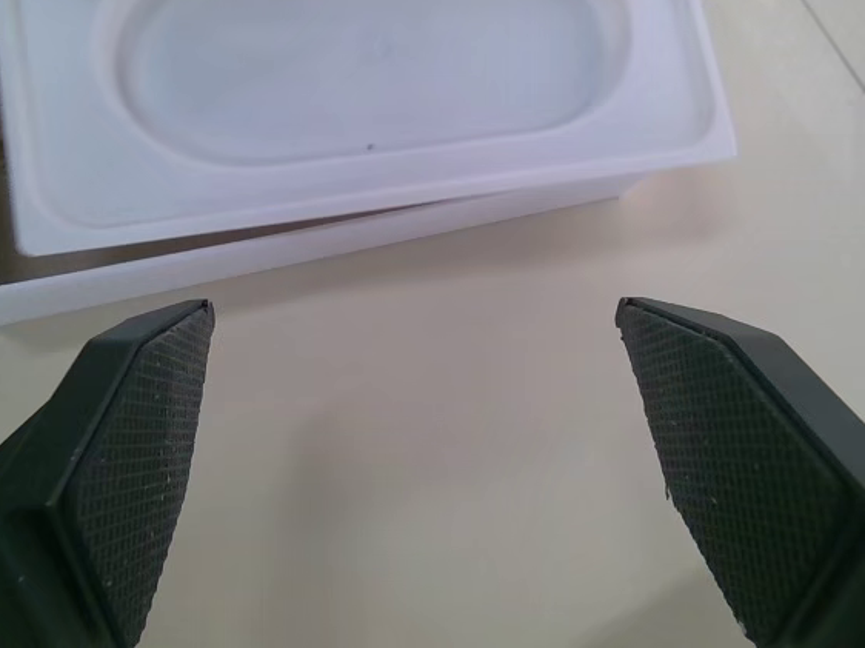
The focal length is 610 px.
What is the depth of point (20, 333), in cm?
14.1
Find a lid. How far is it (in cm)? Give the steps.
Pixel: (213, 70)
Opposite edges: (0, 83), (694, 4)
Apparent span = sqrt((694 - 0)^2 + (83 - 4)^2) = 698 px
Physical span ≈ 17.3 cm
Depth = focal length * physical span / apparent span = 610 * 17.3 / 698 = 15.1 cm
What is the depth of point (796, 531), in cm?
6.1
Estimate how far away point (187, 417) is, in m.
0.09
